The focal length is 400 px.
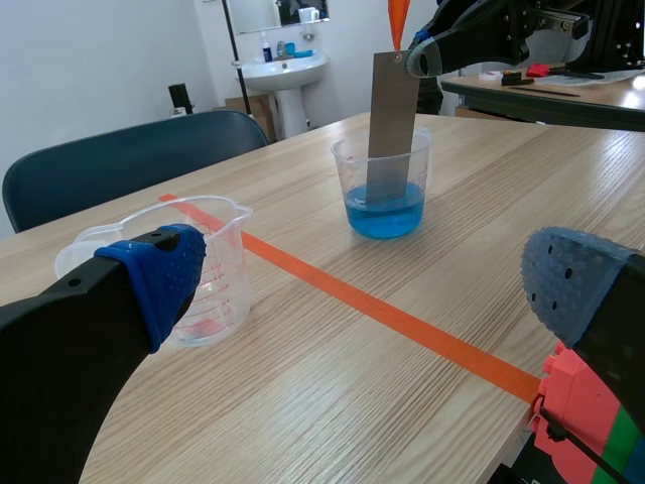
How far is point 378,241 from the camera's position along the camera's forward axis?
0.390m

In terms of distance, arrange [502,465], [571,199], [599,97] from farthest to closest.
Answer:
[599,97]
[571,199]
[502,465]

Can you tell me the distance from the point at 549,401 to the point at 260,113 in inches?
101.22

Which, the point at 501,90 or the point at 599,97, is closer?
the point at 599,97

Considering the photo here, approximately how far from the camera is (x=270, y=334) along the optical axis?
0.290m

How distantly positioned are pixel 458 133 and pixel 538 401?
0.556 meters

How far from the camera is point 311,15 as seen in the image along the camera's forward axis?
2341mm

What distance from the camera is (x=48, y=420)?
0.061 meters

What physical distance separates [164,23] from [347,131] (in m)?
2.091

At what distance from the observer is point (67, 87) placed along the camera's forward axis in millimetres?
1976

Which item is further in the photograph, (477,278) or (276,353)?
(477,278)

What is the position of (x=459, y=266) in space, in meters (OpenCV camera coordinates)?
(0.113, 0.015, 0.337)

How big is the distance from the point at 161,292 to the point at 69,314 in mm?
26

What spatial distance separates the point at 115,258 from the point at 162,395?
202 mm

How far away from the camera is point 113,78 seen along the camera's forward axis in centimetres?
213.4

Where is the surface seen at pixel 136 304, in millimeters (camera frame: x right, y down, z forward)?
(-41, 12, 85)

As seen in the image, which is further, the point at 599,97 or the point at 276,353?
the point at 599,97

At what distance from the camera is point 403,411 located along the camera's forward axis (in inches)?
8.69

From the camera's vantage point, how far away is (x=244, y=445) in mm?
214

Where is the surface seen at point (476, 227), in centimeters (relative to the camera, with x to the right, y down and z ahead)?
(14.8, -2.2, 39.1)

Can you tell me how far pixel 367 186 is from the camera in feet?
1.176

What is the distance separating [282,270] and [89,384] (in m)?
0.294

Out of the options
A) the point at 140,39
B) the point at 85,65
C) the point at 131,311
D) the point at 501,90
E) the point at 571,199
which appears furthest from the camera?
the point at 140,39
